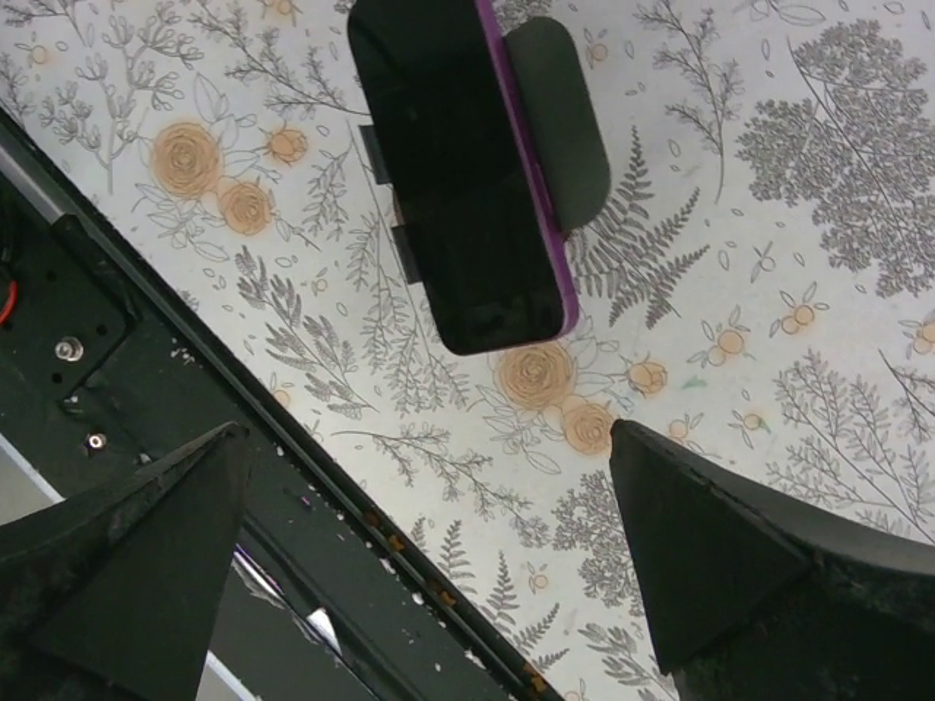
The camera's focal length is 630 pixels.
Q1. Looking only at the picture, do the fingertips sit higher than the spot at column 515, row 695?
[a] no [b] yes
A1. [b] yes

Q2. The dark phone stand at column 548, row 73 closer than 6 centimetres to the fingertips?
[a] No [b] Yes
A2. [a] No

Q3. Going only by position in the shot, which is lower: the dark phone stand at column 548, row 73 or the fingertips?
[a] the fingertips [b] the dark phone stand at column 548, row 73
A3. [a] the fingertips

